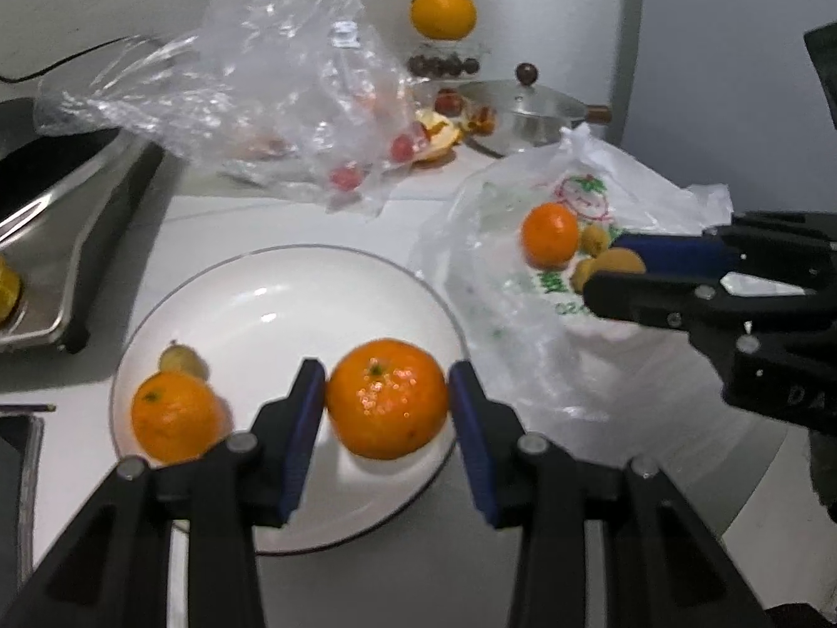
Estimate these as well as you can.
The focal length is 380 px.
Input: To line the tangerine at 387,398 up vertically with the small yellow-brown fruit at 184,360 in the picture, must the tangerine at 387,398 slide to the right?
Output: No.
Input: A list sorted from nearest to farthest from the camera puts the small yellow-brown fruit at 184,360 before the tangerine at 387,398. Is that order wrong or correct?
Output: Wrong.
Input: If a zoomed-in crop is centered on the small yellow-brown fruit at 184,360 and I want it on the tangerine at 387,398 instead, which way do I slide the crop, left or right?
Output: Right.
